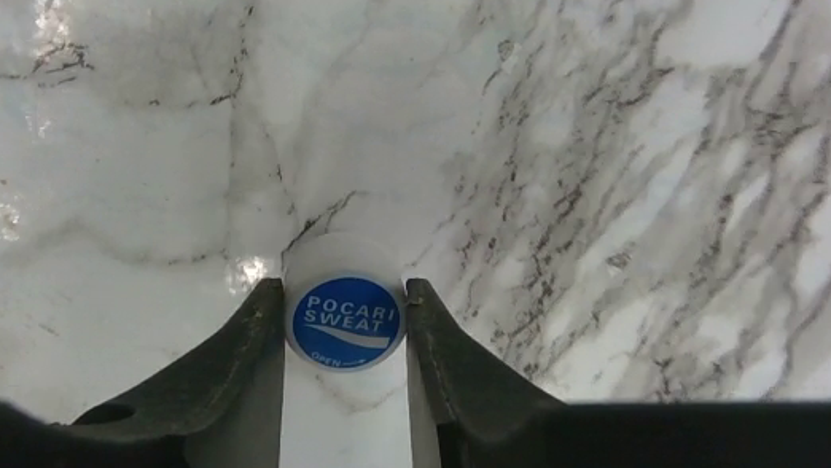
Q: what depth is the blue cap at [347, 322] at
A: Around 137 millimetres.
